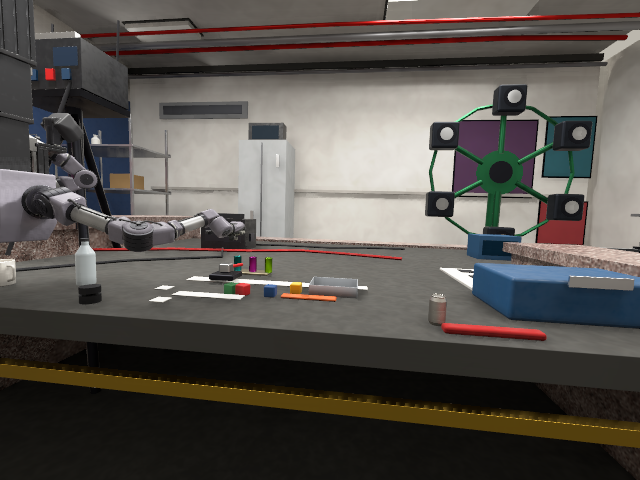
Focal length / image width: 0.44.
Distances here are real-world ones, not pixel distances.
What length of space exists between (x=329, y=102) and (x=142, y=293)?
16.108ft

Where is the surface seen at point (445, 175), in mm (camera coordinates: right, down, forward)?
(2191, -1126, 5128)

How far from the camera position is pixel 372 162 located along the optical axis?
207.09 inches

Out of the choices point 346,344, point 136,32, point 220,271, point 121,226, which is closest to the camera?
point 346,344

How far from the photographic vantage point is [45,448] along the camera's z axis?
1405 millimetres

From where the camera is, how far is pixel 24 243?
1934mm

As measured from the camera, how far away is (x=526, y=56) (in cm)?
478.1

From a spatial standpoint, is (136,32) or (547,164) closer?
(136,32)

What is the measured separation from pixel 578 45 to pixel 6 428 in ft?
24.81

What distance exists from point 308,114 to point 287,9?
161.7 cm

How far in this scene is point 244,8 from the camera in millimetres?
3968

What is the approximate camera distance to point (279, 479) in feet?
4.20

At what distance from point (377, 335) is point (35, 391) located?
2263 millimetres

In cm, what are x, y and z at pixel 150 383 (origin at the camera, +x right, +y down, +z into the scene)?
(-56.4, 47.8, 97.8)

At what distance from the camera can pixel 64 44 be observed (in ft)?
6.34

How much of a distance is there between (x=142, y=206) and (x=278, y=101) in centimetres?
339.2

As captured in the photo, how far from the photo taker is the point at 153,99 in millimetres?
5663

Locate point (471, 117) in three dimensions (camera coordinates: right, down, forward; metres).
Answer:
(2.580, -2.086, 5.001)

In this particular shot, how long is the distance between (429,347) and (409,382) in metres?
1.40

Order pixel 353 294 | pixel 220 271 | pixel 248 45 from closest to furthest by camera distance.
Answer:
pixel 353 294
pixel 220 271
pixel 248 45

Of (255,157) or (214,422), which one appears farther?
(255,157)

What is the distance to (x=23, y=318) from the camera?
3.418ft

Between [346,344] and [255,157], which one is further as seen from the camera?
[255,157]
